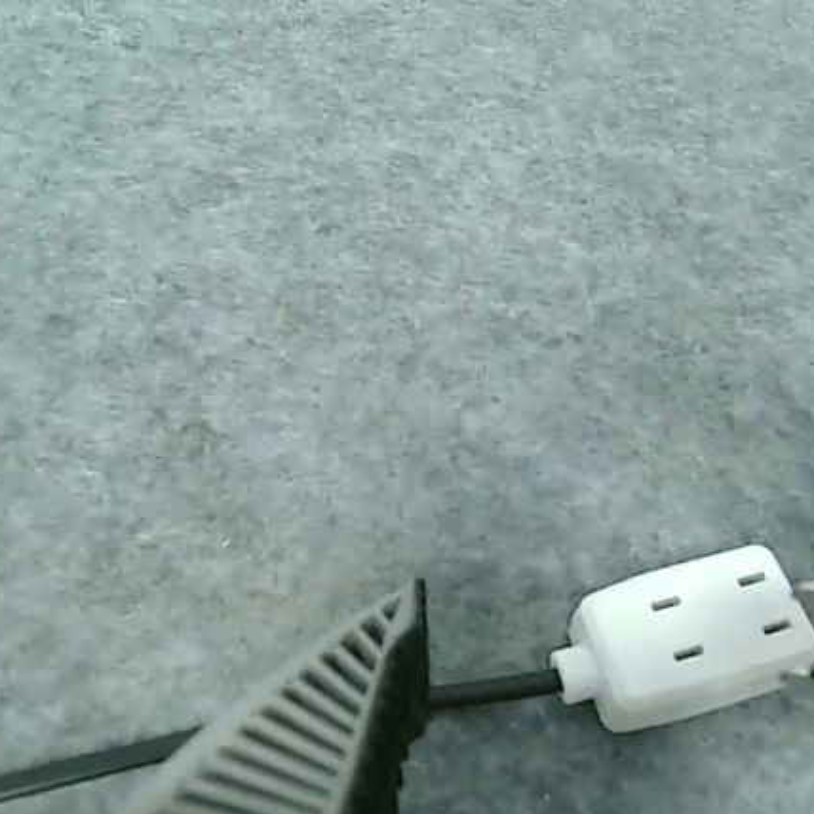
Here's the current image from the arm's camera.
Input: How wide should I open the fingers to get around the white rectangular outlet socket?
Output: Roughly 2.8 centimetres.
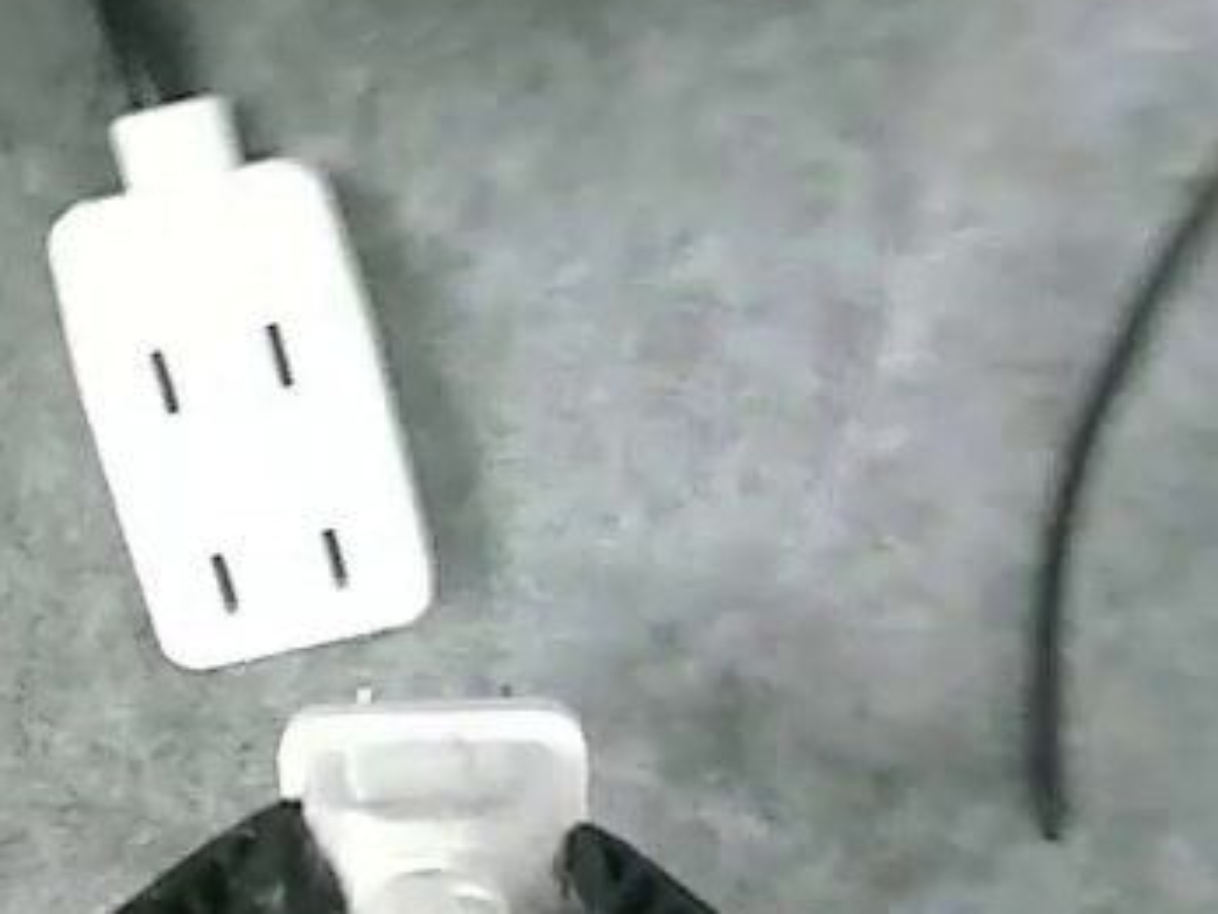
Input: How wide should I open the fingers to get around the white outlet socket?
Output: Roughly 3.2 centimetres.
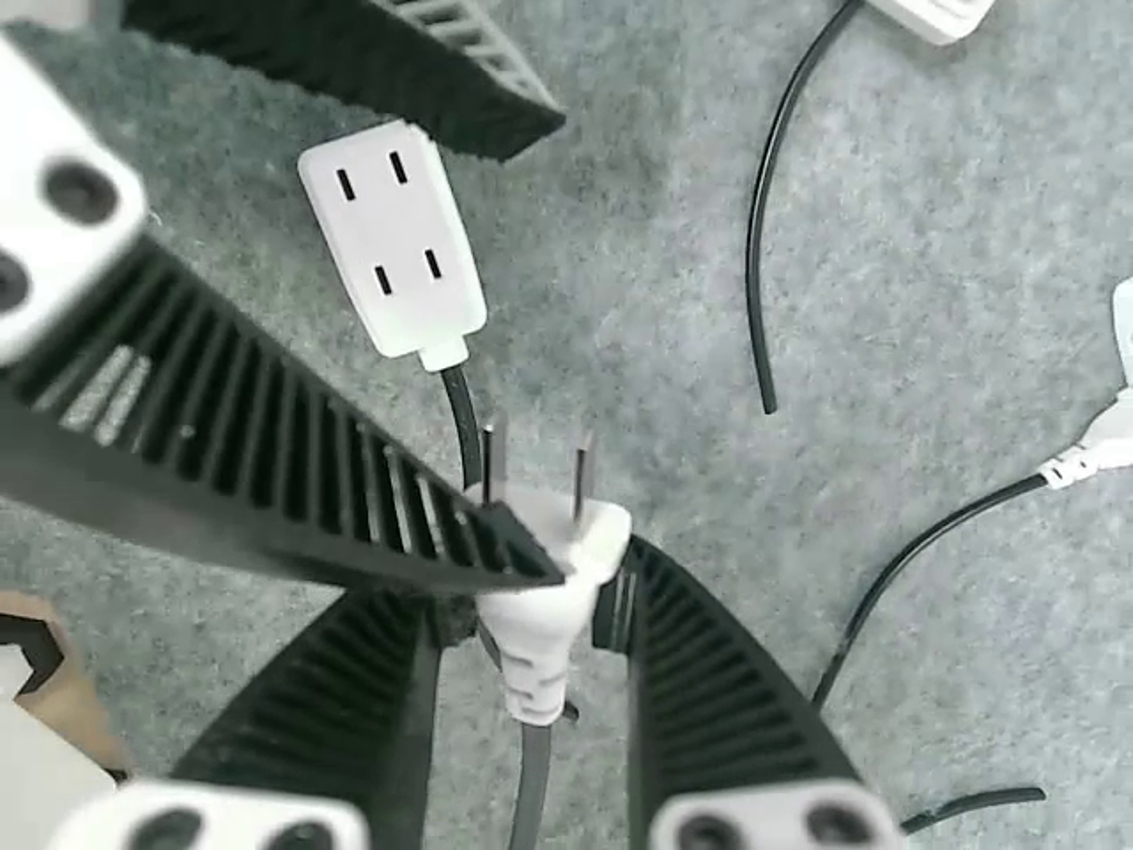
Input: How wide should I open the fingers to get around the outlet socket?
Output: Roughly 3.0 centimetres.
